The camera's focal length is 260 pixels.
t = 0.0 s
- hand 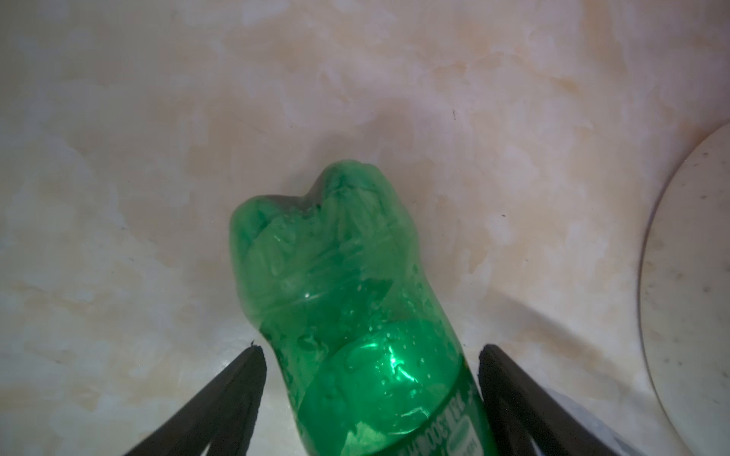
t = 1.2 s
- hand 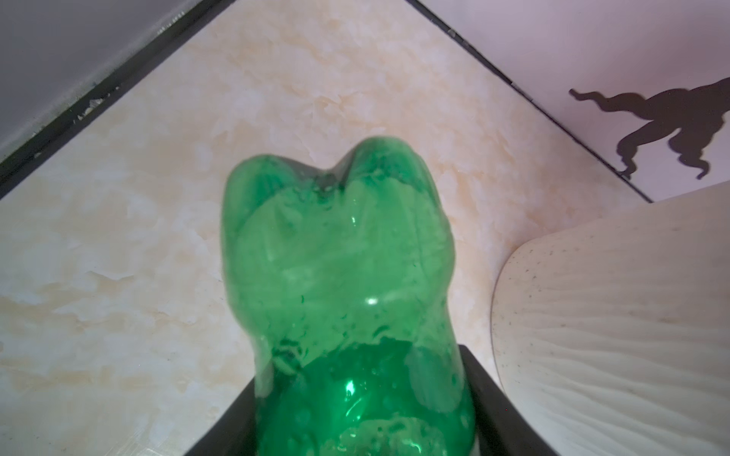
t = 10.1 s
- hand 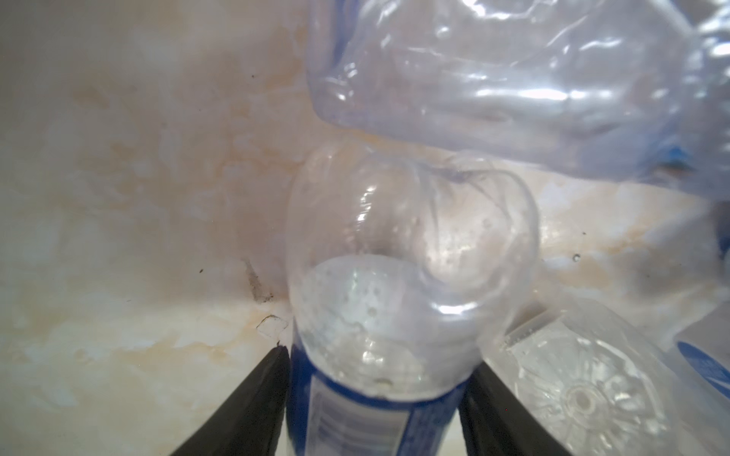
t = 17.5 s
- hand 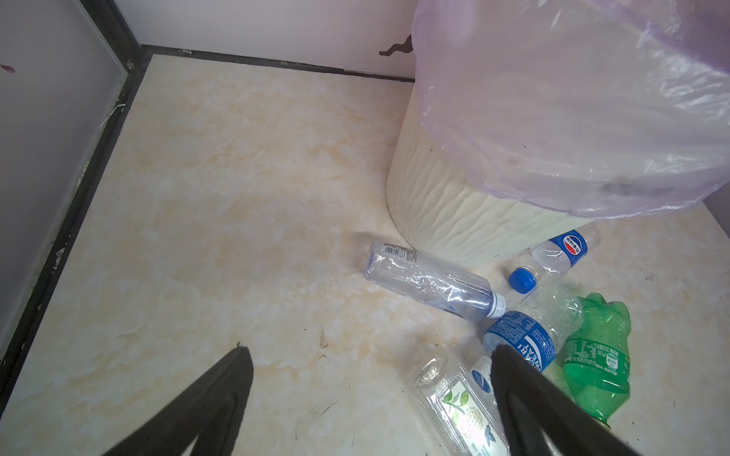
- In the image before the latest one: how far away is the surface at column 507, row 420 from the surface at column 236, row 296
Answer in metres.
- I get 0.108 m.
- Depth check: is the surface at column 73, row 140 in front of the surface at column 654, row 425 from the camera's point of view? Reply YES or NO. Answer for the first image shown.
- YES
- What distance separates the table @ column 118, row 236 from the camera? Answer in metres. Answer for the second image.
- Depth: 0.190 m.
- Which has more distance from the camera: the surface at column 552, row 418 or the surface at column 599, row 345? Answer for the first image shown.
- The surface at column 599, row 345 is further away.
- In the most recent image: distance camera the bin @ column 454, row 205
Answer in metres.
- Maybe 0.252 m.
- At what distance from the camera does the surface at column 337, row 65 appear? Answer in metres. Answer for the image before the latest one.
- It's 0.086 m away.
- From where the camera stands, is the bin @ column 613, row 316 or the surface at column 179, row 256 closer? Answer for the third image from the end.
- The closer one is the bin @ column 613, row 316.
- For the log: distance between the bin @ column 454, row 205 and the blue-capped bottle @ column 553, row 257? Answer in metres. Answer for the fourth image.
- They're about 0.211 m apart.
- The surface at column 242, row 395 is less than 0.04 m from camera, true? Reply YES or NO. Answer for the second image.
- NO
